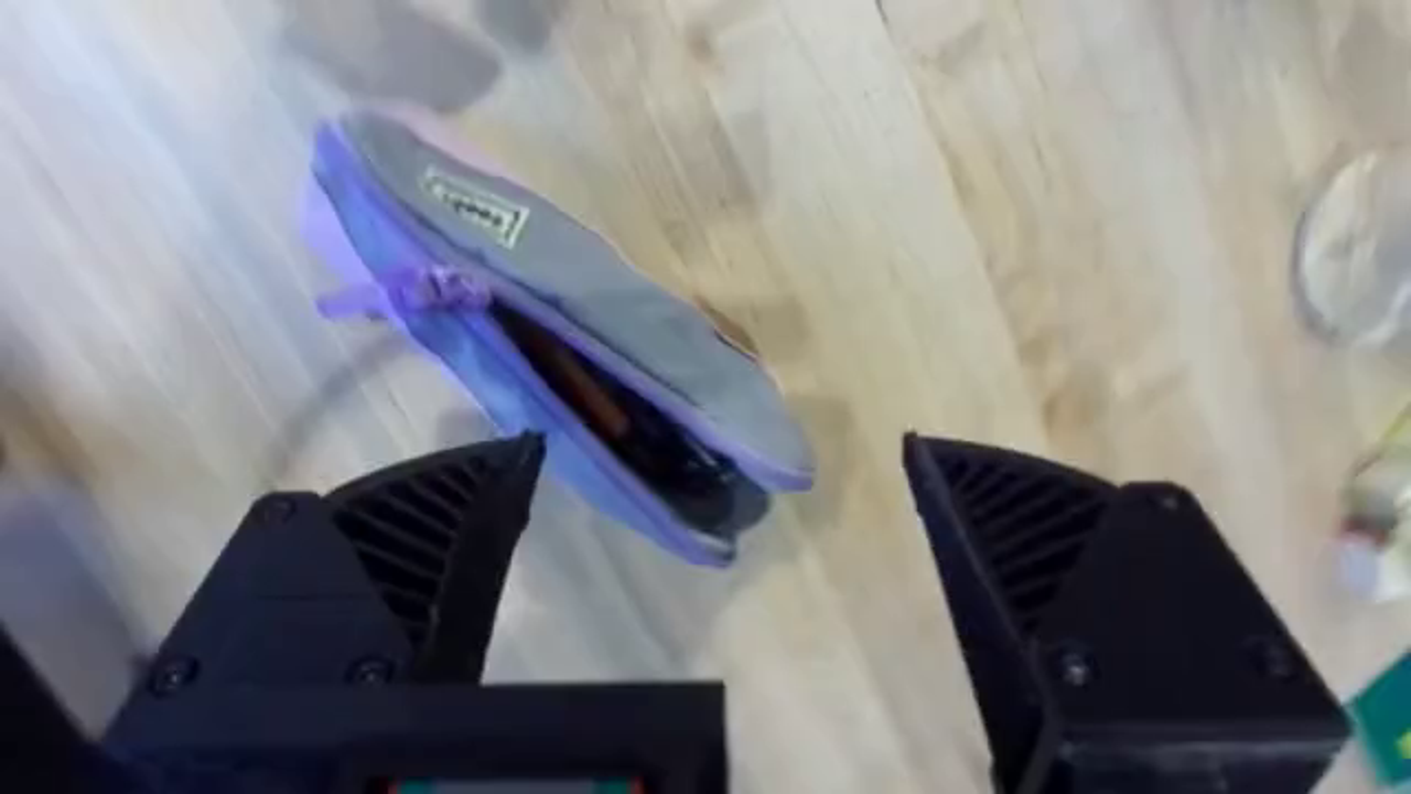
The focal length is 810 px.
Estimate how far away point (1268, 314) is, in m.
0.440
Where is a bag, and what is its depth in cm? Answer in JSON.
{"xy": [501, 309], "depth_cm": 26.7}
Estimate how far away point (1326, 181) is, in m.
0.433
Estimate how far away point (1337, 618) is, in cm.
48.9
